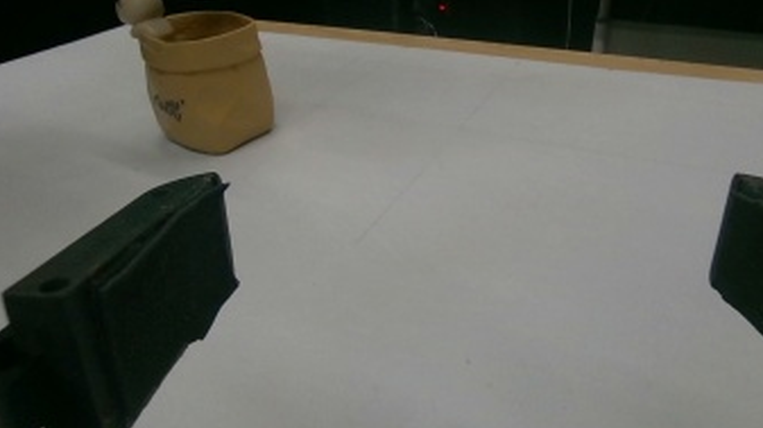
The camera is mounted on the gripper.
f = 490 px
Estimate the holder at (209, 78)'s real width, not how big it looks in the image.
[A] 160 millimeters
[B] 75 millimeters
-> [B] 75 millimeters
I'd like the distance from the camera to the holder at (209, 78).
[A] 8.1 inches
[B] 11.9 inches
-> [B] 11.9 inches
